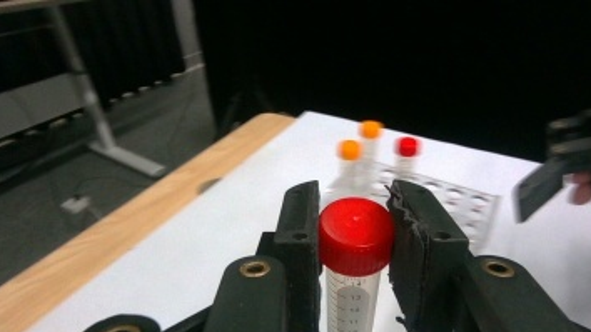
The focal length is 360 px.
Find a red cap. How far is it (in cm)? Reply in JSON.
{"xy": [356, 227], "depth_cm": 9.3}
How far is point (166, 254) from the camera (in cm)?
39.1
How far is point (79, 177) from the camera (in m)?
1.58
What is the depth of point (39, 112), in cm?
145.2
